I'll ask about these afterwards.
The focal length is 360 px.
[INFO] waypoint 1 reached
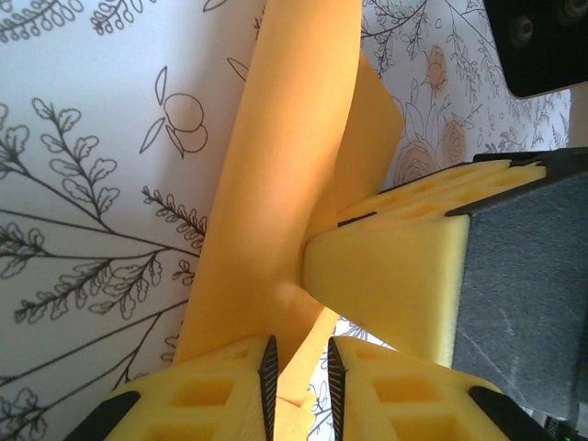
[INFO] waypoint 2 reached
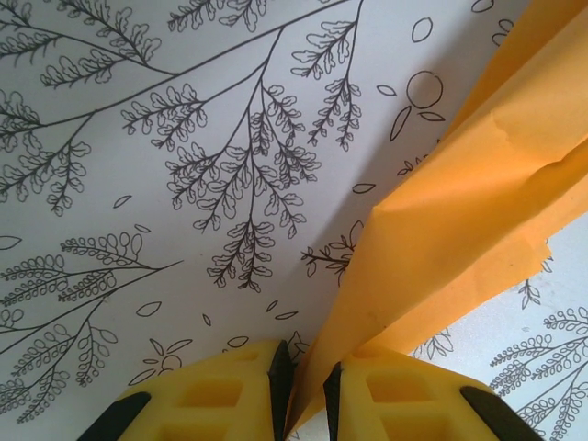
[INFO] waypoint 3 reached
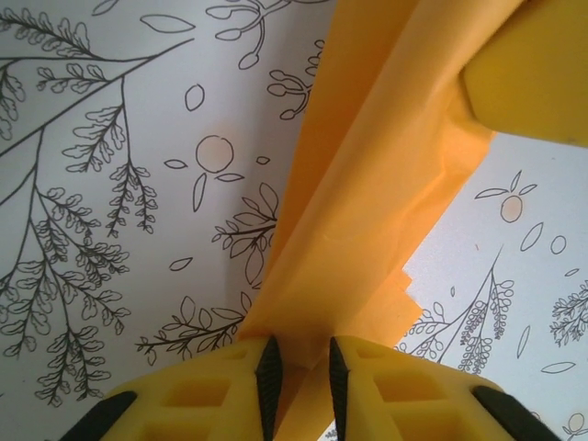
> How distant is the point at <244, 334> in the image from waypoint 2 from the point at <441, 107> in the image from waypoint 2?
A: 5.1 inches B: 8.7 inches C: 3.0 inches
C
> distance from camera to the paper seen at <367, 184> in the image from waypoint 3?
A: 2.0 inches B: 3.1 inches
B
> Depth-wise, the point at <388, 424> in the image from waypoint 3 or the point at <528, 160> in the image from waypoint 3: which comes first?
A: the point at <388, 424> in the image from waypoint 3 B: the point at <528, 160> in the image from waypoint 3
A
